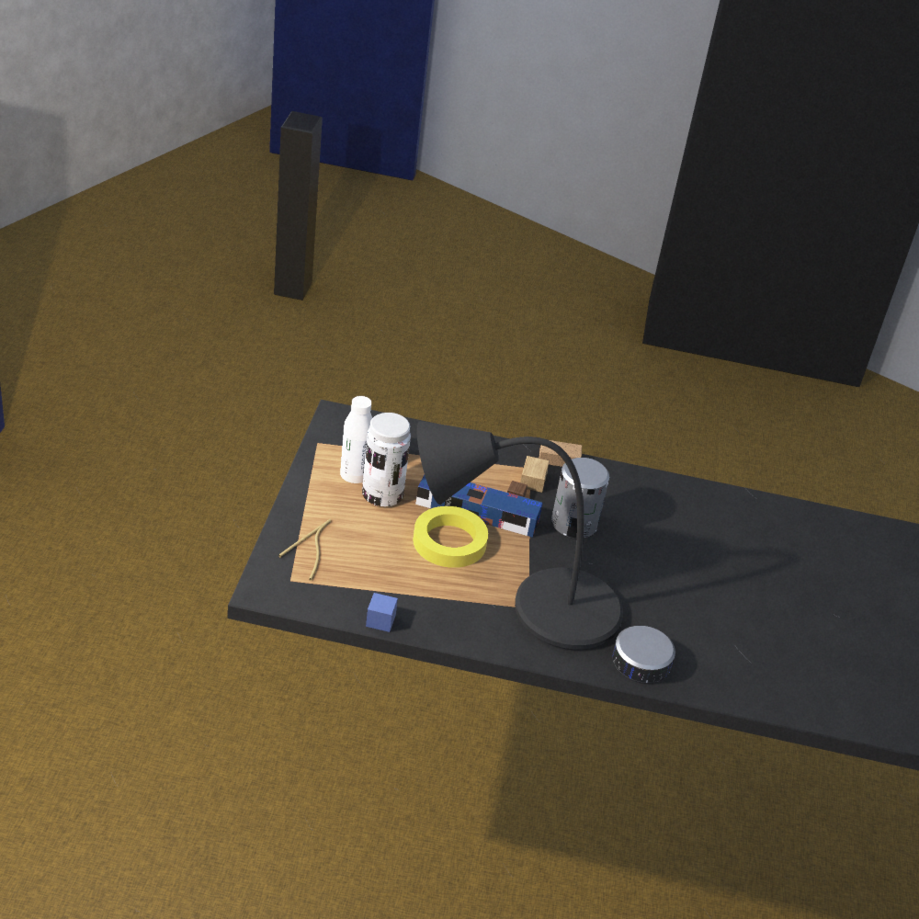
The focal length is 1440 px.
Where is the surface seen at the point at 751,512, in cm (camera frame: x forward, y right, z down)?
(235.2, 47.6, 8.6)

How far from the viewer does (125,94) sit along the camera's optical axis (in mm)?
4566

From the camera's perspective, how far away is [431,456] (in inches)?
74.33

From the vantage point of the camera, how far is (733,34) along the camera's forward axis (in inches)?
144.85

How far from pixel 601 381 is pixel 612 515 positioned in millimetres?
1844

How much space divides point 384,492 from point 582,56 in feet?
8.374

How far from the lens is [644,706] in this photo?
6.639 feet

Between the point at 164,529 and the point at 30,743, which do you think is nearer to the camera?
the point at 30,743

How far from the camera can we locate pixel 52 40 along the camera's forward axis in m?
4.213

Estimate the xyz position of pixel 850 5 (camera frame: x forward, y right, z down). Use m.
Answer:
(3.583, 0.971, -1.126)

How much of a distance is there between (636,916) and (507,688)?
0.600 m

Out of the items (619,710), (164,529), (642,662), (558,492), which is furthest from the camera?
(164,529)

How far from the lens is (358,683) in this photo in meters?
3.130

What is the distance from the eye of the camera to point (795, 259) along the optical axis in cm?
403.1

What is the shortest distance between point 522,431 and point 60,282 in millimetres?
1428

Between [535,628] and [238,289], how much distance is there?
8.009 feet

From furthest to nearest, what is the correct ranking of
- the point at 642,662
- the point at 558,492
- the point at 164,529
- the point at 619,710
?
the point at 164,529, the point at 619,710, the point at 558,492, the point at 642,662

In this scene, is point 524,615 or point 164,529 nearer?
point 524,615

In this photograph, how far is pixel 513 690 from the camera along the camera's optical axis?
10.387ft

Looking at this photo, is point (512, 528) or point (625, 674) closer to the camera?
point (625, 674)

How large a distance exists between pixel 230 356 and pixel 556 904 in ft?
6.159

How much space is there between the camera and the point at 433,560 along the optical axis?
2.166 meters

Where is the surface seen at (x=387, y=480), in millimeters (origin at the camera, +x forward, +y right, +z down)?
(2214, -111, 32)
